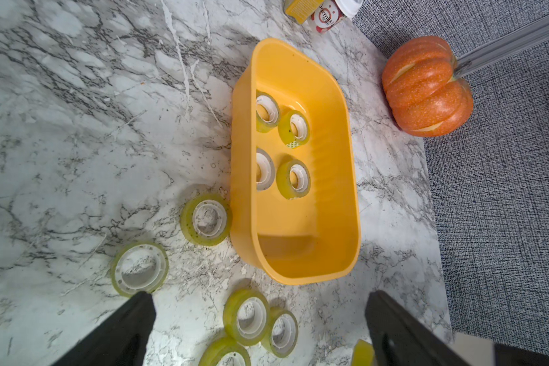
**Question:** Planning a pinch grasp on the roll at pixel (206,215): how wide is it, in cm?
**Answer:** 4.8 cm

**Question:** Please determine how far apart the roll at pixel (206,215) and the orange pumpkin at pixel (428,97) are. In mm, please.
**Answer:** 497 mm

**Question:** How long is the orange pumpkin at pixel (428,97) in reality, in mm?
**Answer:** 203 mm

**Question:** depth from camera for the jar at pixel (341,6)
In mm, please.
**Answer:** 358 mm

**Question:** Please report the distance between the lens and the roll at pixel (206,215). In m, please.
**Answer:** 0.222 m

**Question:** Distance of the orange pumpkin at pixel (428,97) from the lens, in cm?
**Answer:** 45.5 cm

